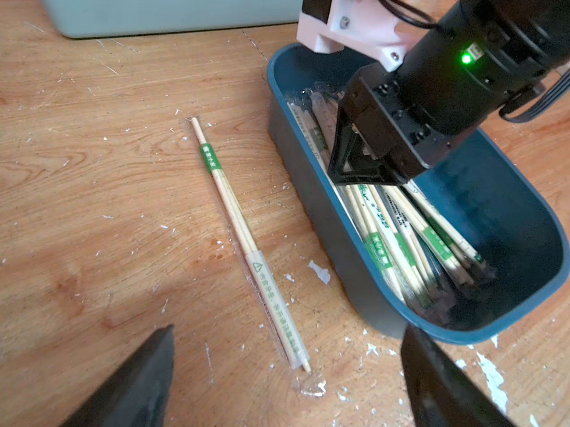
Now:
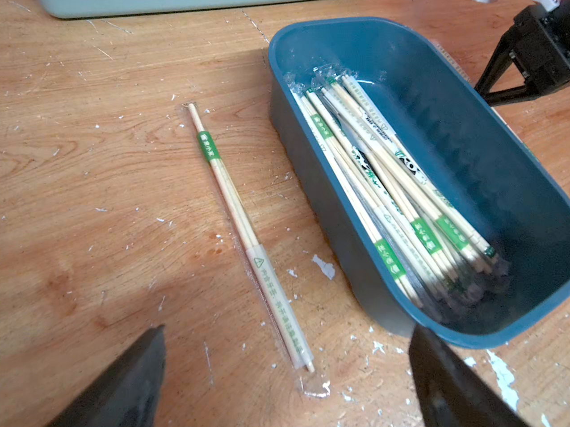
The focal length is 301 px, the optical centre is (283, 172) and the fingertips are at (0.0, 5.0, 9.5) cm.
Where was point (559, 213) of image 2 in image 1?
[541, 219]
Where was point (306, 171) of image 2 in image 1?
[303, 181]
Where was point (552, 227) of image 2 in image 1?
[535, 232]
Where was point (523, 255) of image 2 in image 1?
[509, 260]
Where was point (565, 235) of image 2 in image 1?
[547, 239]
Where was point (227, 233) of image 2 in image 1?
[227, 239]
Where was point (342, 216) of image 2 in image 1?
[337, 223]
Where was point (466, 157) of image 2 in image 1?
[455, 168]
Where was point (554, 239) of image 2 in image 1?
[537, 243]
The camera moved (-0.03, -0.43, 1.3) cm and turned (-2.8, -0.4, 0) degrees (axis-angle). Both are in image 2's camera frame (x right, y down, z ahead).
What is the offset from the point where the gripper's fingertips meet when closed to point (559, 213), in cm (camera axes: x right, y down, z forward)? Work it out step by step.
Same point in image 1: (541, 219)
Lens distortion: small
Without the rotation = (541, 219) rotated by (2.8, 0.4, 0) degrees = (543, 204)
Disparity in x = 543 − 559 = -16 px
Pixels from centre = 543 − 283 = 260 px
Depth = (focal length × move right − pixels from centre × move ahead) / disparity = (301 × (-0.03) − 260 × 1.3) / (-16) = (-9.03 − 338) / (-16) = -347.03 / (-16) = 21.7 cm
Right of the camera ≈ 20.0 cm
Down from the camera ≈ 2.8 cm
Offset = (right, down, depth) − fingertips = (20.0, 2.8, 21.7) − (0.0, 5.0, 9.5) = (20.0, -2.2, 12.2) cm
Would the fingertips close on that exact spot? no
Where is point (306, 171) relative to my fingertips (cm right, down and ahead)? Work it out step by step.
Same point in image 1: (303, 181)
Lens distortion: small
Without the rotation = (303, 181) rotated by (2.8, 0.4, 0) degrees = (305, 166)
Disparity in y = 166 − 171 = -5 px, too small to triangulate
Estimated depth ≈ 21.8 cm
Right of the camera = (x − centre x) × depth / focal length = (306 − 283) × 21.8 / 301 = 1.7 cm
Down from the camera = (y − centre y) × depth / focal length = (171 − 172) × 21.8 / 301 = -0.1 cm
Offset = (right, down, depth) − fingertips = (1.7, -0.1, 21.8) − (0.0, 5.0, 9.5) = (1.7, -5.1, 12.3) cm
Would the fingertips close on that exact spot? no
